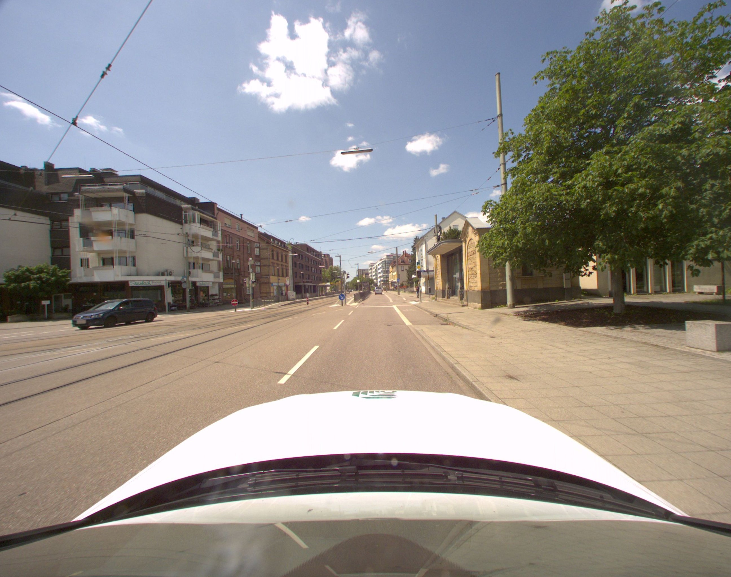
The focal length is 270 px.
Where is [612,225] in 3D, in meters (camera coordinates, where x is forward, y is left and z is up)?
(7.84, -6.94, 1.75)

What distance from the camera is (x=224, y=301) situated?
1631 inches

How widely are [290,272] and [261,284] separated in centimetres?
1524

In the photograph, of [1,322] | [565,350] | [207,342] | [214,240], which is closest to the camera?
[565,350]

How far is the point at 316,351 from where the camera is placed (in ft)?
22.1

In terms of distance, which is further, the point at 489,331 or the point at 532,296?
the point at 532,296

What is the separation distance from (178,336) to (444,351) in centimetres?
1022

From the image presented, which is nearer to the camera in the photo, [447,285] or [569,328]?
[569,328]

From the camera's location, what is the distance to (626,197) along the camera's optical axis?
6.69 m

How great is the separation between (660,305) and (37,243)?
1885 inches

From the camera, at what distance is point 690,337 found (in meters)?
5.27

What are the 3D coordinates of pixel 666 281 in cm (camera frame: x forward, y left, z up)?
(1603, -1734, 35)

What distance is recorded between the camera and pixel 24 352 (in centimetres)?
852

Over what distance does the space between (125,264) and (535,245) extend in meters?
35.7

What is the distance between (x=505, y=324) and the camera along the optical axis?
965cm

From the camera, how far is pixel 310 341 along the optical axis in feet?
26.6

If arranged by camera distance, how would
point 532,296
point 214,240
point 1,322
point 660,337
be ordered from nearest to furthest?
1. point 660,337
2. point 532,296
3. point 1,322
4. point 214,240

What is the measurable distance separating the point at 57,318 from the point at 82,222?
9178 millimetres

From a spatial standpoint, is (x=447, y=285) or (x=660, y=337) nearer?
(x=660, y=337)

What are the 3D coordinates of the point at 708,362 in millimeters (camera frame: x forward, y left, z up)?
(4374, -5403, -1196)

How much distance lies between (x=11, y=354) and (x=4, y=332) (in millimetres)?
13835

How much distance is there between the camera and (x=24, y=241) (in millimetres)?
25904

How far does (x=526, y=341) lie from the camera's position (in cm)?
691
